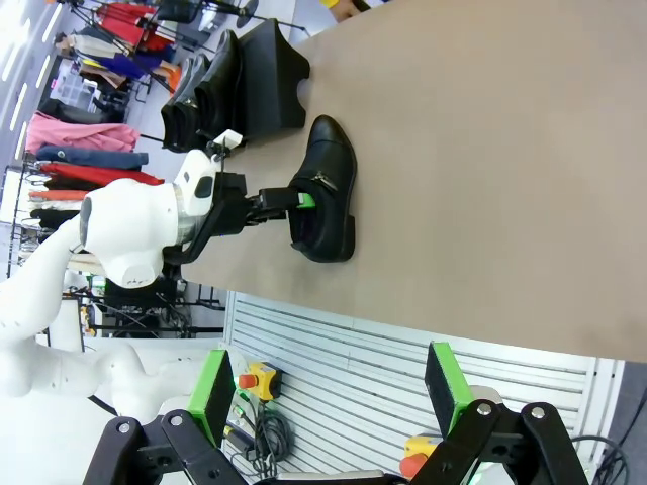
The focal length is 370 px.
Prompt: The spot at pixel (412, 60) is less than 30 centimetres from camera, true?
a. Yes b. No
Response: b. No

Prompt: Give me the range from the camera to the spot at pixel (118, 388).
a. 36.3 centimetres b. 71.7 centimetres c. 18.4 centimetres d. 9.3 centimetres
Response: b. 71.7 centimetres

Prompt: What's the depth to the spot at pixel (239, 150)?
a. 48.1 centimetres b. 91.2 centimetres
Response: b. 91.2 centimetres

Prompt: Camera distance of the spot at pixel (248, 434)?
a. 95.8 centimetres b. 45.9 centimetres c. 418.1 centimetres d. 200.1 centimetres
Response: a. 95.8 centimetres

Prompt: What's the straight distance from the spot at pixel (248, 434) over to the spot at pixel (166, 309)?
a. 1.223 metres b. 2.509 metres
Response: b. 2.509 metres

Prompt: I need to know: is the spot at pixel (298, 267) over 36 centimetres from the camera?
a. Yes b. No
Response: a. Yes

